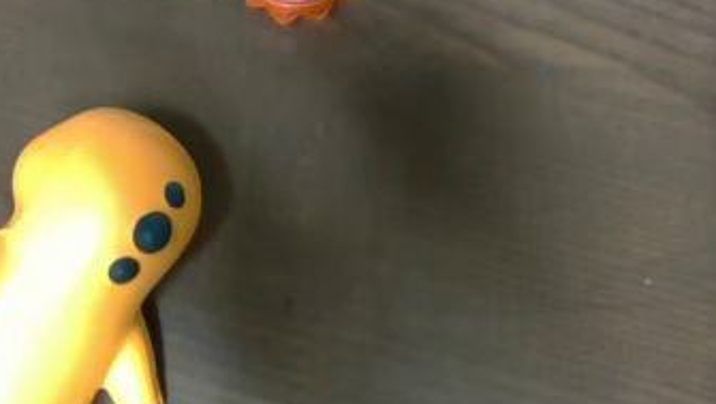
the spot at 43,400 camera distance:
0.210 metres.
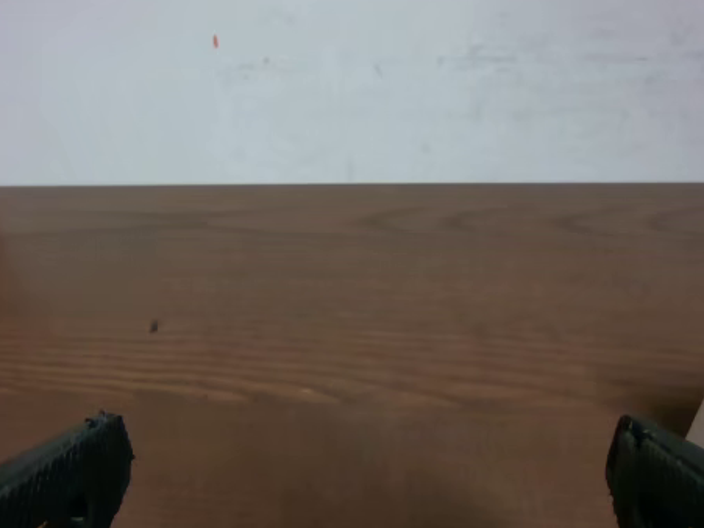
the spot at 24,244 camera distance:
0.521 metres.
